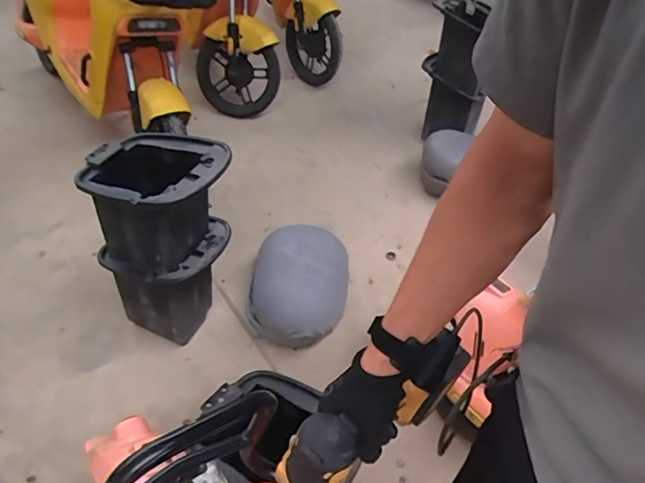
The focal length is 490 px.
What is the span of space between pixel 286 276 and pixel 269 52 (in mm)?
1083

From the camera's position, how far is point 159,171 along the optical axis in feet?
3.68

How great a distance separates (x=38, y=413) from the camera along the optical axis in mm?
1214

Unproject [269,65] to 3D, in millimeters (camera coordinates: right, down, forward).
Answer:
(-225, -748, 2062)

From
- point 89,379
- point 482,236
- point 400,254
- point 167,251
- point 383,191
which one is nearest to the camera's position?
point 482,236

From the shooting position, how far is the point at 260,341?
1.46 m

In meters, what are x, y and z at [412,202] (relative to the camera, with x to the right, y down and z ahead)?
(0.366, -0.159, 1.984)

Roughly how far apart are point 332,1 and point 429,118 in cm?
73.3

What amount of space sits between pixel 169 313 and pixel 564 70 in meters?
1.21

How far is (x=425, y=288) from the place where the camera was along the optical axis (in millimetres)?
460

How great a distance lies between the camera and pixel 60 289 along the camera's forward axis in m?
1.55

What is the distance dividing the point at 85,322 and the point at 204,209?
682 millimetres

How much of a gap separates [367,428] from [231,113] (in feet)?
6.49

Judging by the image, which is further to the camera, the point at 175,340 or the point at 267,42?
the point at 267,42

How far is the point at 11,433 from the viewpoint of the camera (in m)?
1.18

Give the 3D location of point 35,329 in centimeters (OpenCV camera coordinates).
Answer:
(-85.4, 26.3, 144.7)

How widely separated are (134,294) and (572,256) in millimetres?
1187

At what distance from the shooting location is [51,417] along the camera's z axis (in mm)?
1215

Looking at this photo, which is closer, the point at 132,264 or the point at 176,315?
the point at 132,264

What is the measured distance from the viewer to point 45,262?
1.62 metres

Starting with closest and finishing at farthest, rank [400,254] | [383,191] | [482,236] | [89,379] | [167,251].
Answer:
1. [482,236]
2. [167,251]
3. [89,379]
4. [400,254]
5. [383,191]

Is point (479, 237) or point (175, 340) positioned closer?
point (479, 237)

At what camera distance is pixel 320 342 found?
56.26 inches
